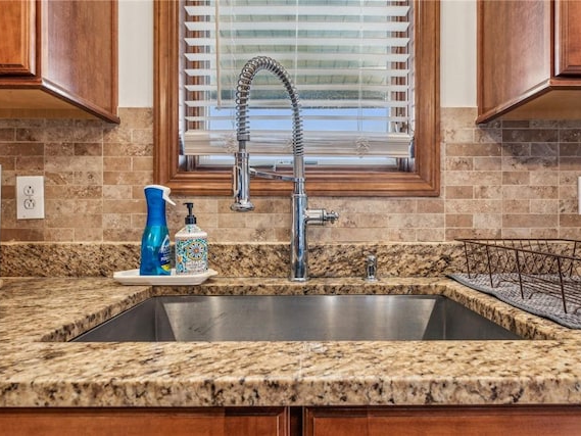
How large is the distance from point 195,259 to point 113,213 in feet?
1.10

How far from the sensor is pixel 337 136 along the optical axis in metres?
1.25

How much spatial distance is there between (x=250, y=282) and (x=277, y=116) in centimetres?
53

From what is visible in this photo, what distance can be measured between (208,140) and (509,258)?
942mm

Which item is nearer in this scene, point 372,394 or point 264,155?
point 372,394

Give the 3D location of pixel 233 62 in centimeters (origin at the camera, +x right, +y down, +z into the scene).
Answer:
(-18, -49, 128)

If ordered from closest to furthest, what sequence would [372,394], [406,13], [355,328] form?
[372,394]
[355,328]
[406,13]

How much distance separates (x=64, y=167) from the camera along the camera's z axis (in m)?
1.21

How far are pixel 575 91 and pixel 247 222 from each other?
88 cm

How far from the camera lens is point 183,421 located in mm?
477

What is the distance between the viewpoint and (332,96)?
1.30 m

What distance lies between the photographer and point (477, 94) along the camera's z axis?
1191 millimetres

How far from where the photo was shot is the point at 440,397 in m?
0.46

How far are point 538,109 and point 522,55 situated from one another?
183 millimetres

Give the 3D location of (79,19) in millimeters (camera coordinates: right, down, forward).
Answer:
(-534, -501, 1042)

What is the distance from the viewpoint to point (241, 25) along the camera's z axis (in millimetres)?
1262

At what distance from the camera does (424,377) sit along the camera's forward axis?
1.51 ft

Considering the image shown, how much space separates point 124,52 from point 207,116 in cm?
30

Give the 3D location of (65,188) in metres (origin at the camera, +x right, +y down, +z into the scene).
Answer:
(-0.66, -0.09, 1.21)

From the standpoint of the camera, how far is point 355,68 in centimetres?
127

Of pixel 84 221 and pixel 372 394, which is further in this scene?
pixel 84 221

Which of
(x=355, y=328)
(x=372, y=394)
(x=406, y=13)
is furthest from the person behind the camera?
(x=406, y=13)

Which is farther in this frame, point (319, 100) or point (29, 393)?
point (319, 100)
